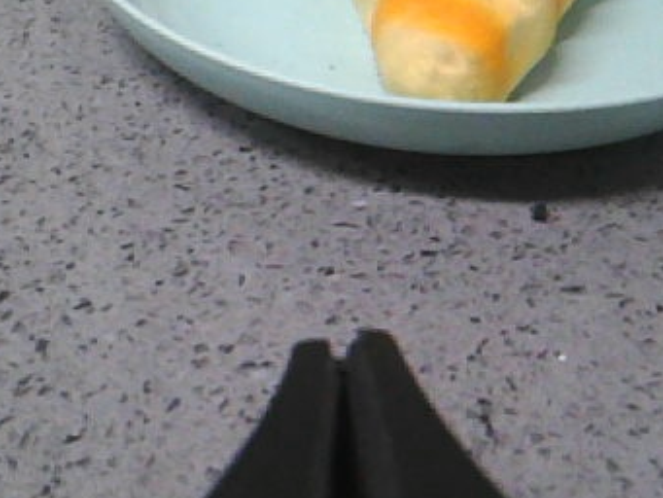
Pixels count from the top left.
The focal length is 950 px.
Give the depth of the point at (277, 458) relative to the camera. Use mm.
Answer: 87 mm.
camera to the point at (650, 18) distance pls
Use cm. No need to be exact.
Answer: 26 cm from the camera.
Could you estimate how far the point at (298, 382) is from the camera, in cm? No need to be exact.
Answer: Estimated at 10 cm.
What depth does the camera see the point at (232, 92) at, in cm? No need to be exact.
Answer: Depth: 20 cm.
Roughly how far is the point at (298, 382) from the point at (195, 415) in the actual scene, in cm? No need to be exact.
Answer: ~7 cm
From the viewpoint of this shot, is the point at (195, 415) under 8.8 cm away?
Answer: No
